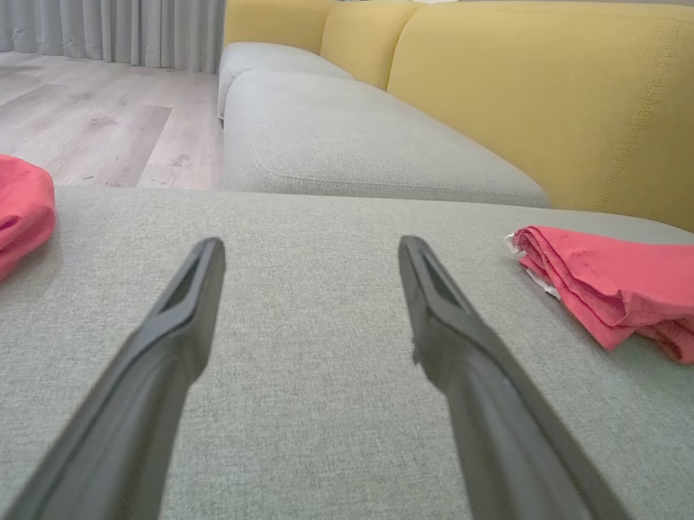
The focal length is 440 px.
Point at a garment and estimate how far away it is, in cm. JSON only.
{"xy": [671, 293], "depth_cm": 26.9}
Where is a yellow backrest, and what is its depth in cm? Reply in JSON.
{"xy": [615, 94], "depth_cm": 73.8}
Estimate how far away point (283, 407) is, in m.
0.22
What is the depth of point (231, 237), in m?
0.37
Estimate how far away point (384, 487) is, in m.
0.20
